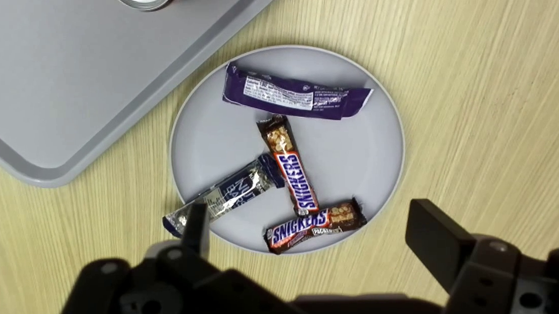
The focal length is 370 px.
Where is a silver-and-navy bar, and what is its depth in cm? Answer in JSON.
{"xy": [228, 194], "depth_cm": 43.1}
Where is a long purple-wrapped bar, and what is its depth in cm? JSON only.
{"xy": [293, 95], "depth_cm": 37.2}
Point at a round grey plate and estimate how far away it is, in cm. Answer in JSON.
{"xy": [356, 157], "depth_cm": 42.6}
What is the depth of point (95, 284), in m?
0.098
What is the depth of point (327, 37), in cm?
36.8
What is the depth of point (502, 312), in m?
0.079
